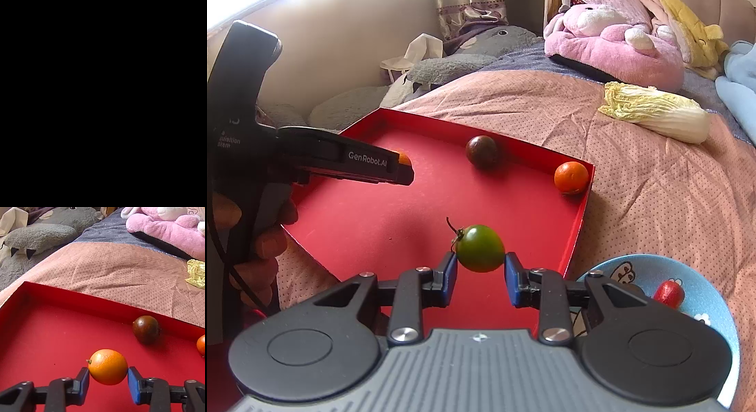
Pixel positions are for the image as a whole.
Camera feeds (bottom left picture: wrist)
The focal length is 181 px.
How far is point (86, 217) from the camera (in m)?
1.015
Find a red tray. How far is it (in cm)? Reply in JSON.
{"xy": [46, 333], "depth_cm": 23.2}
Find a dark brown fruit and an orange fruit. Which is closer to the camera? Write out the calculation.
Dark brown fruit: pixel (146, 330), depth ≈ 24.2 cm
Orange fruit: pixel (108, 367), depth ≈ 14.4 cm
Compare the depths: 14.4 < 24.2
Answer: orange fruit
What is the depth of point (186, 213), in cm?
51.0
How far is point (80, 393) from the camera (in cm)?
9.9
